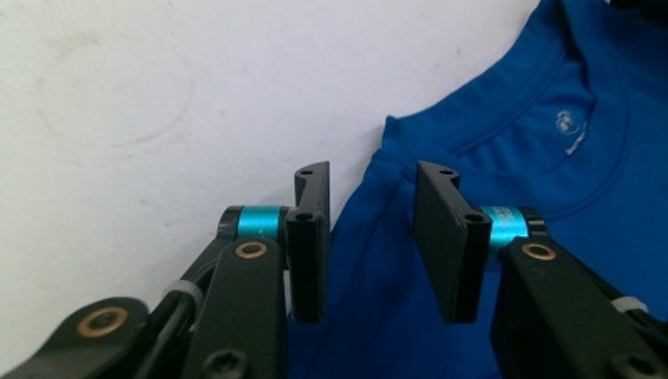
which farther point (447,353) vs the neckline @ (573,168)	the neckline @ (573,168)
true distance the neckline @ (573,168) to point (595,81)	2.1 inches
estimated depth of point (573,213)	5.0 inches
point (437,106) vs point (402,150) nearer	point (402,150)
distant one of point (46,210), point (595,81)	point (595,81)
